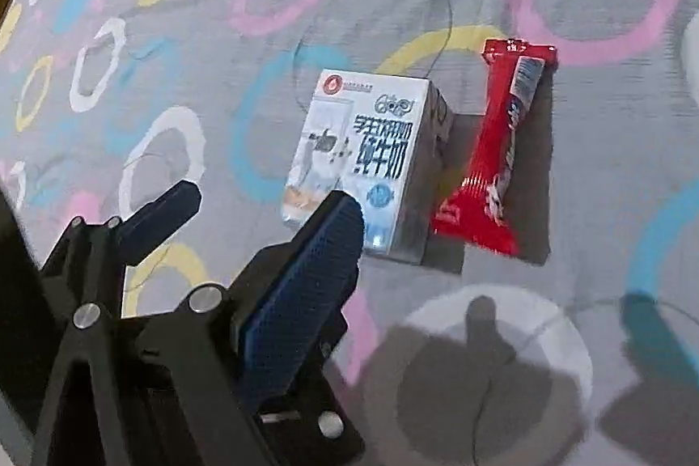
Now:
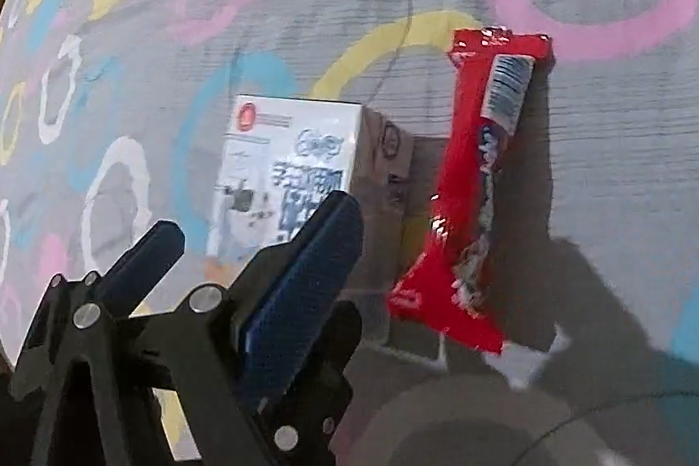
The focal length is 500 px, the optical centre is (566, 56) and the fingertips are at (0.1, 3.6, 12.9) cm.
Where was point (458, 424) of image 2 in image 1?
[471, 323]
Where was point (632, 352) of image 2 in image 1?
[605, 267]
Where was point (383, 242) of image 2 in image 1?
[428, 181]
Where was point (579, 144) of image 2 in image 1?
[572, 121]
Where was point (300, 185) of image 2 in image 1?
[377, 132]
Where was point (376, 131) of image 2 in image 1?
[434, 102]
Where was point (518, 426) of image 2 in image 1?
[519, 323]
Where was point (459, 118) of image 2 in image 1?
[491, 98]
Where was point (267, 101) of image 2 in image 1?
[350, 74]
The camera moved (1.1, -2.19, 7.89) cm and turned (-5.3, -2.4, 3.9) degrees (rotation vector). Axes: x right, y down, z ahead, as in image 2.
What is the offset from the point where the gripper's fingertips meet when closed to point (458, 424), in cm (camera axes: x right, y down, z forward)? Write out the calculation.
Match in image 1: (471, 323)
Lens distortion: too large to triangulate
Estimated depth ≈ 13.7 cm
Right of the camera ≈ -3.8 cm
Down from the camera ≈ 12.9 cm
Offset = (right, down, depth) - fingertips = (-3.8, 12.9, 13.7) - (0.1, 3.6, 12.9) = (-3.9, 9.3, 0.8) cm
Would closing now pinch that exact spot? no
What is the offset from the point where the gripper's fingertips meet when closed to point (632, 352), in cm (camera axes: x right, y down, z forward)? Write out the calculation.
Match in image 1: (605, 267)
Lens distortion: too large to triangulate
Estimated depth ≈ 14.0 cm
Right of the camera ≈ 2.1 cm
Down from the camera ≈ 9.6 cm
Offset = (right, down, depth) - fingertips = (2.1, 9.6, 14.0) - (0.1, 3.6, 12.9) = (2.0, 6.0, 1.1) cm
Would closing now pinch that exact spot? no
